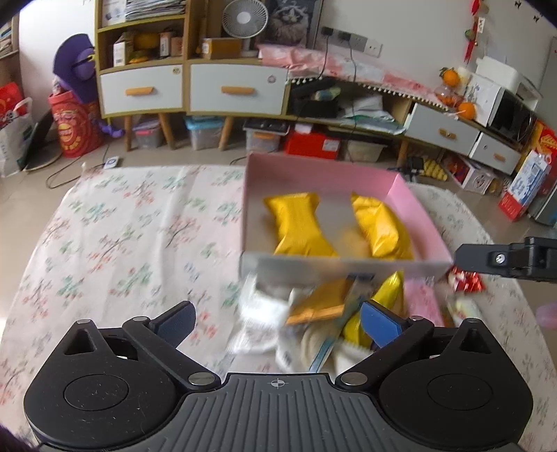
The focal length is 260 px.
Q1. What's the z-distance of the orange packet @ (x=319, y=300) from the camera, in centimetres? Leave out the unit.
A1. 19.1

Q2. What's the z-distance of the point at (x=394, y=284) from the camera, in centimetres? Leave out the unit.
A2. 22.3

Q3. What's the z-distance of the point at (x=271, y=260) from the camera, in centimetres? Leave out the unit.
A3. 23.7

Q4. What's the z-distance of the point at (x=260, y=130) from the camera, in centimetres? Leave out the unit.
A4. 100.2

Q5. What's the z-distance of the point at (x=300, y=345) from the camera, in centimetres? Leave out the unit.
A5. 17.3

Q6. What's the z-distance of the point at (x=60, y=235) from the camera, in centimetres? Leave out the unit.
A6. 26.7

